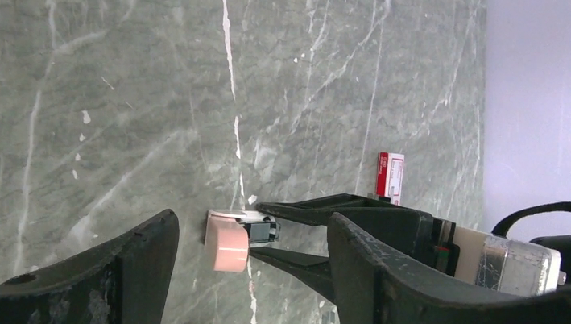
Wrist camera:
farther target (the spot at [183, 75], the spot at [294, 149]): The spot at [294, 149].
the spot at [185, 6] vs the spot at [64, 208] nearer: The spot at [64, 208].
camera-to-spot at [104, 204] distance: 19 cm.
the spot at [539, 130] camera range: 67 cm.
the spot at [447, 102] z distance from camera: 54 cm.
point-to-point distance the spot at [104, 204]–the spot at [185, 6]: 13 cm.
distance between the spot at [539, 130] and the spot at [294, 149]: 60 cm.
